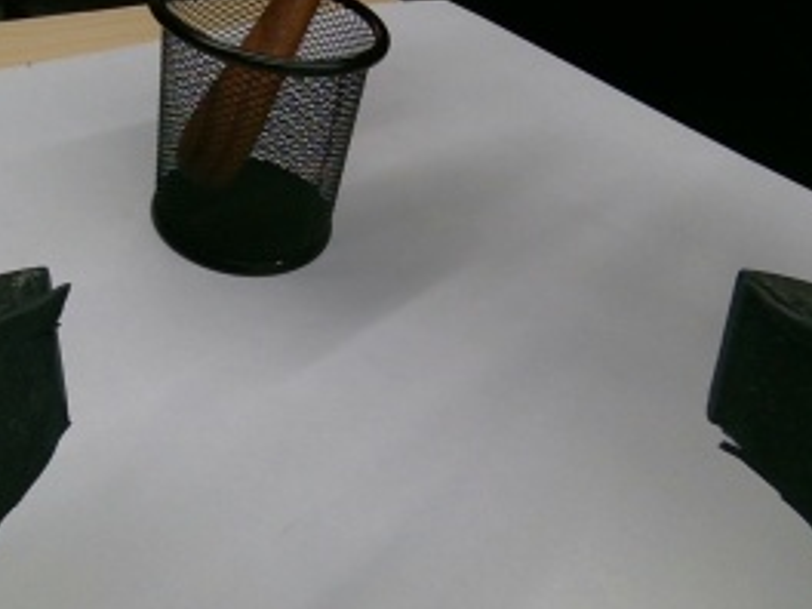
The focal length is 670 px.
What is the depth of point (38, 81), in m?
0.36
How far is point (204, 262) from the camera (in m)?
0.28
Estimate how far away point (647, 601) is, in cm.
21.5
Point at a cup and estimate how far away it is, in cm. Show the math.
Position in the image: (247, 222)
Edges: (162, 95), (344, 150)
Size in pixels = sqrt((344 - 162)^2 + (150 - 95)^2) = 190 px
True size: about 7.3 cm
Depth = focal length * true size / size in pixels = 670 * 7.3 / 190 = 25.7 cm
